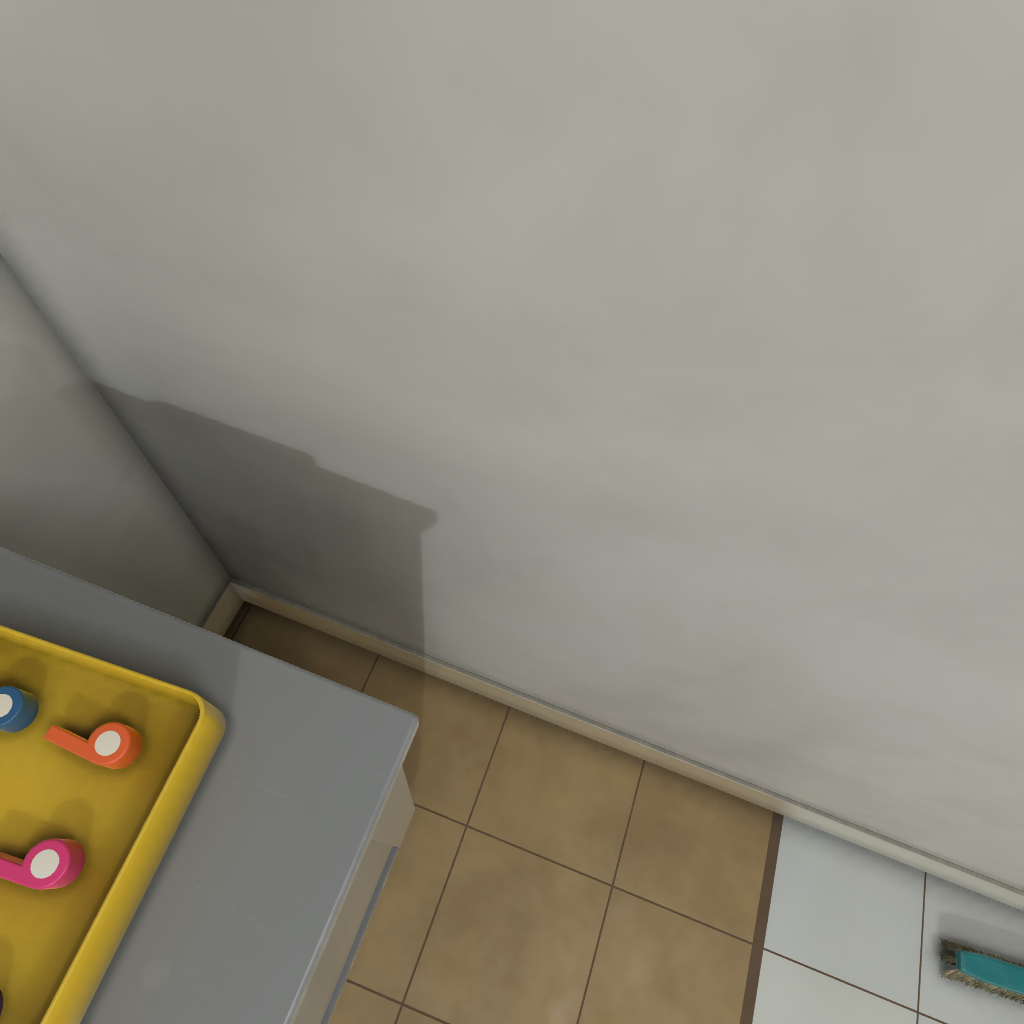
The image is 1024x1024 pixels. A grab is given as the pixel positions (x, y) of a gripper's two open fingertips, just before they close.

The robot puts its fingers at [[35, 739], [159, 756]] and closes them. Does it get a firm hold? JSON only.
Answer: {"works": true}

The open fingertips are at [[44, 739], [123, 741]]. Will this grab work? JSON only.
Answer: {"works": false, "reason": "finger_hits_object"}

